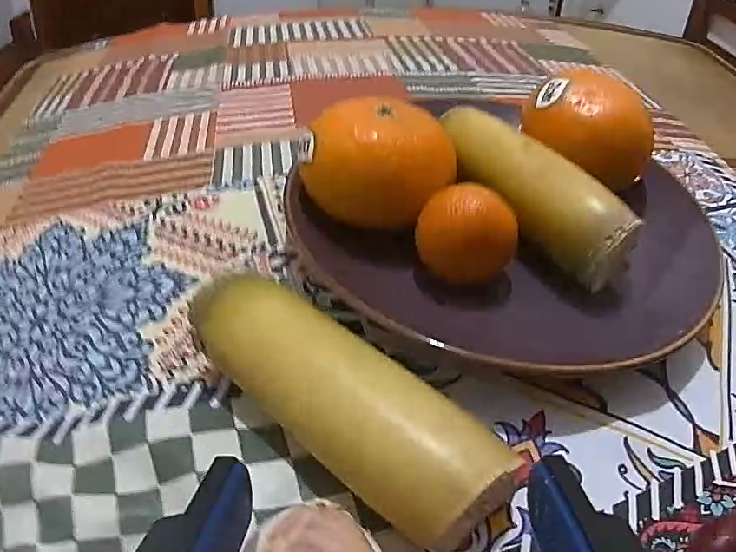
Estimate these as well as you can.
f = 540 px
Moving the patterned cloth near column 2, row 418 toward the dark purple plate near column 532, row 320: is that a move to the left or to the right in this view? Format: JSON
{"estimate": "right"}
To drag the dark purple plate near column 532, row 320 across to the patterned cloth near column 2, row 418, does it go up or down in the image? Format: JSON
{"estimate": "down"}
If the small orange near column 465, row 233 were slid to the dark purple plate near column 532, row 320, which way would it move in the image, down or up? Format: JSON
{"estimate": "down"}
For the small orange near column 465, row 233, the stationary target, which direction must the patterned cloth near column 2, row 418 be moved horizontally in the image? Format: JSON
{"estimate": "right"}
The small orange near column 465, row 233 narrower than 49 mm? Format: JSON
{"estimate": true}
